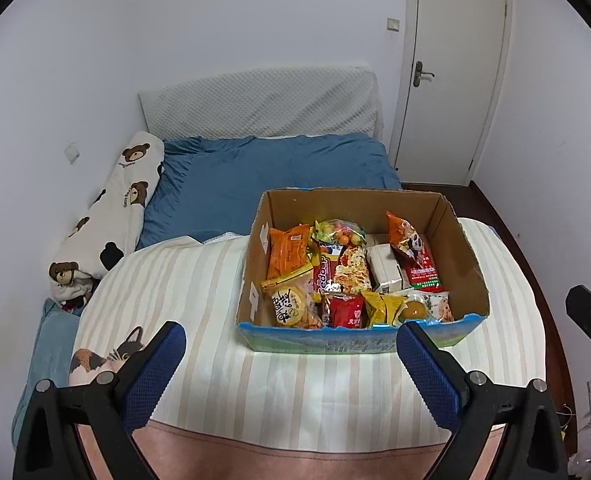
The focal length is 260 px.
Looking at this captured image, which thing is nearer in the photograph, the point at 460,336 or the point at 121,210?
the point at 460,336

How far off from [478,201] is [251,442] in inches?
97.66

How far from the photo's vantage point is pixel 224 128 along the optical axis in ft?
5.060

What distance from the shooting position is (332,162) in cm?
132.6

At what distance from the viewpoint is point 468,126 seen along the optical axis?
160.3cm

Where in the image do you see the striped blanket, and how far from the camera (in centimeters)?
(213,298), 41.7 centimeters

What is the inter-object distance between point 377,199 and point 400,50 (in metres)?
1.502

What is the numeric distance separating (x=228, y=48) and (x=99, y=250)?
1.329 meters

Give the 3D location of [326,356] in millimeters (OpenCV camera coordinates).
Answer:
(47, 174, 356)

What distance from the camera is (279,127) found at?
5.122 feet

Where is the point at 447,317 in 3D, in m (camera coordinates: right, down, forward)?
(0.237, 0.117, 0.335)

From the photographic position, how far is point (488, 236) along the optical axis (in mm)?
487

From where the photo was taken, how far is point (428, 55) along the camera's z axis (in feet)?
4.028

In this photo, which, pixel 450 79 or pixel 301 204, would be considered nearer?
pixel 301 204

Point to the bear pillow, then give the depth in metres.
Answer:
(120, 210), 0.995 metres

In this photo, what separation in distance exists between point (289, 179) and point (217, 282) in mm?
899

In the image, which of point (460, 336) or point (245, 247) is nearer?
point (460, 336)

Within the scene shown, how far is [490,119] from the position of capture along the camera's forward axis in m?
1.503

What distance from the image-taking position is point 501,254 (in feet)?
1.454
